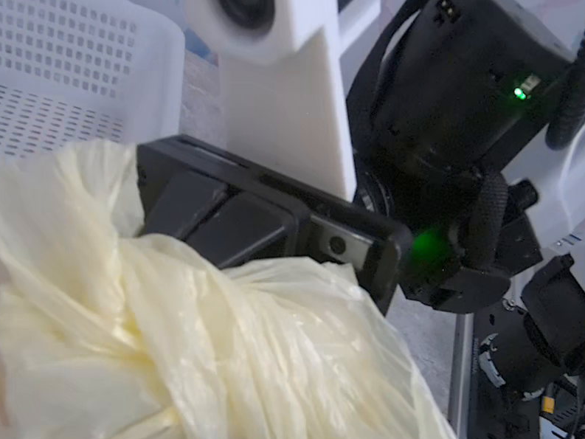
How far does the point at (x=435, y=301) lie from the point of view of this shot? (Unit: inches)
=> 10.6
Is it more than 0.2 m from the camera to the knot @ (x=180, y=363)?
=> No
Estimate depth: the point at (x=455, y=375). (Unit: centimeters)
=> 51.2
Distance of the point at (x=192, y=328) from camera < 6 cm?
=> No
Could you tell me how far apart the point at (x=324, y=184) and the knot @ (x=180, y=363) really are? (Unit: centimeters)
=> 8.8
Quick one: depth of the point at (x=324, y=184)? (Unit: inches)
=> 6.6
